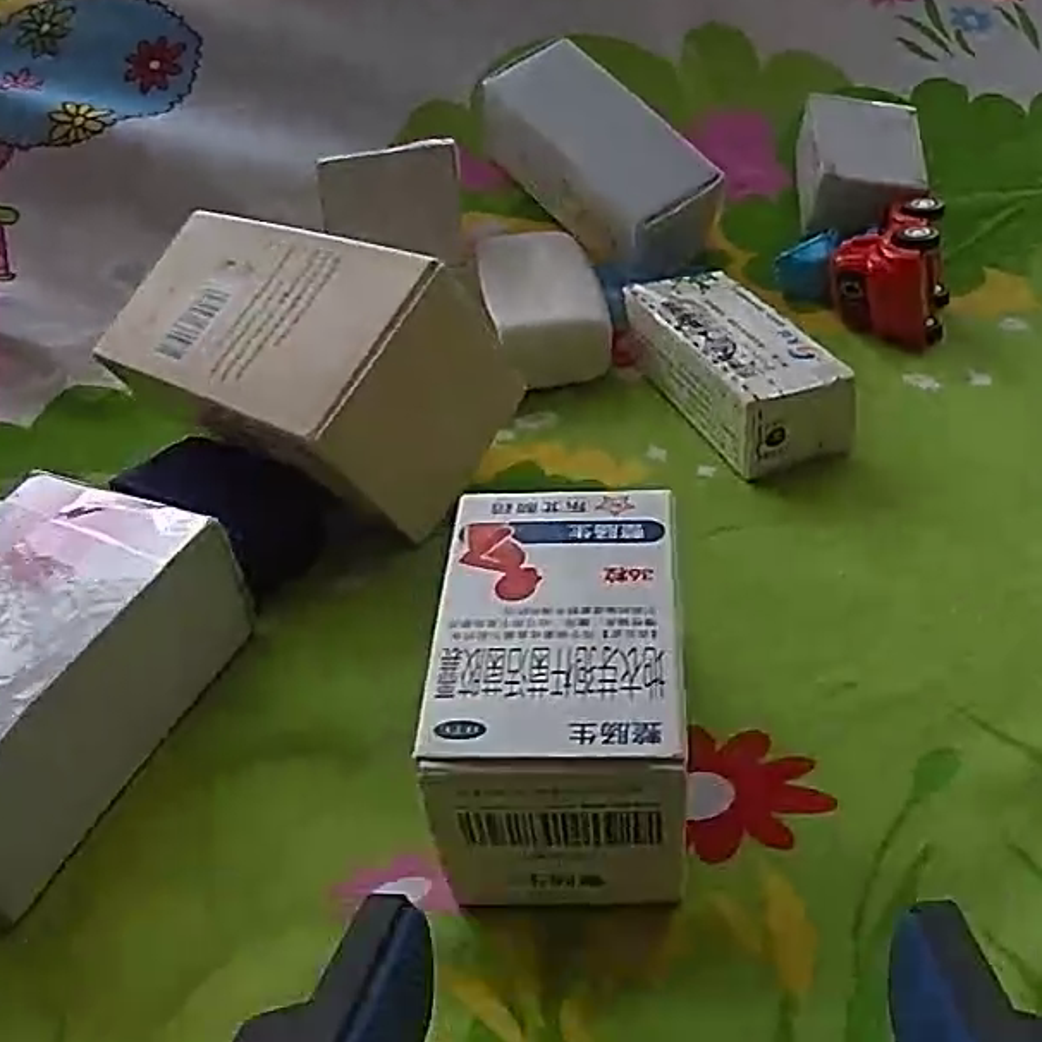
How long is the small white box located at (552, 681) physically? (Unit: cm) Just the number.
=> 6.7
how wide the small white box located at (552, 681) is? (Unit: cm) Just the number.
=> 3.8
For this image, determine the depth of the white rectangular cardboard medicine box located at (7, 688). (Unit: cm) Just the number.
=> 17.1
